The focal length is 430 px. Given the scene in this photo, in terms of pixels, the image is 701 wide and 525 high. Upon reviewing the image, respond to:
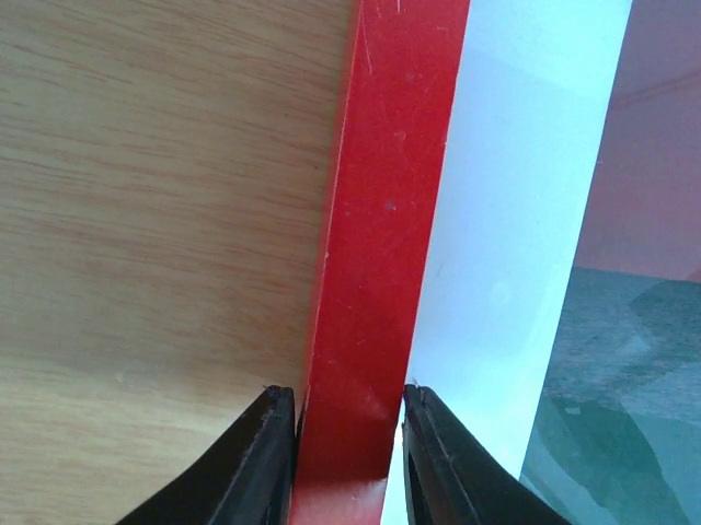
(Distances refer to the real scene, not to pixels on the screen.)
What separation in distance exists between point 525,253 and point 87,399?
0.119 m

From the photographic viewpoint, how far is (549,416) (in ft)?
0.423

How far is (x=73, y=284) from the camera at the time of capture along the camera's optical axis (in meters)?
0.099

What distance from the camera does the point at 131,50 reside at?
9.2 centimetres

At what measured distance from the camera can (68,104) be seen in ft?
0.303

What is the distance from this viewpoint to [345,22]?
9.7 cm

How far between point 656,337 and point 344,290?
108mm

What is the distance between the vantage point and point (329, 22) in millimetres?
97

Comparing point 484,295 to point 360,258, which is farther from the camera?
point 484,295

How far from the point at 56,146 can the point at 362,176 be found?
6.9cm

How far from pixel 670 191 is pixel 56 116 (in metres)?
0.158

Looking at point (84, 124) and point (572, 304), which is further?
point (572, 304)

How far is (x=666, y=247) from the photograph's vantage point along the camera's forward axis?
124mm

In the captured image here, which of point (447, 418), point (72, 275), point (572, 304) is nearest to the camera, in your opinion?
point (447, 418)

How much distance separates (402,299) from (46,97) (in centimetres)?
8.7

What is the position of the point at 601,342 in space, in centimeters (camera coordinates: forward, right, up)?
(12.7, 7.6, -2.5)

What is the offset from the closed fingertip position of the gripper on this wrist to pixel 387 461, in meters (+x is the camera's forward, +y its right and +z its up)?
(-0.007, 0.008, -0.008)

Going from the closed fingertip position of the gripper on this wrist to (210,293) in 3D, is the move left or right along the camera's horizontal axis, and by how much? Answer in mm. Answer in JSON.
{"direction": "left", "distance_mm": 34}

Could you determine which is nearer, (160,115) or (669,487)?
(160,115)

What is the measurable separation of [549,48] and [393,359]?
86 millimetres

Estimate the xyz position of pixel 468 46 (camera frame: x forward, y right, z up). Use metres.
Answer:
(0.103, 0.029, 0.052)

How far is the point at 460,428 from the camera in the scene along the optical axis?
7.3cm

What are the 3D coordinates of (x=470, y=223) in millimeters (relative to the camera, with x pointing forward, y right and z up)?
(112, 32, 9)

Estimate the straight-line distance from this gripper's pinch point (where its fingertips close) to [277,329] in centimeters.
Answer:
2.8

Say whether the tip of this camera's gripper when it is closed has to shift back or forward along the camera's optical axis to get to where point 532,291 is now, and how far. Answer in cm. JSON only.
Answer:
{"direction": "forward", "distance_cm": 2.4}

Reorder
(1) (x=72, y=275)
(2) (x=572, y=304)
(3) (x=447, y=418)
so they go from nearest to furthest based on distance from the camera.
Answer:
1. (3) (x=447, y=418)
2. (1) (x=72, y=275)
3. (2) (x=572, y=304)

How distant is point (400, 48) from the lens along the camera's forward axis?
77mm
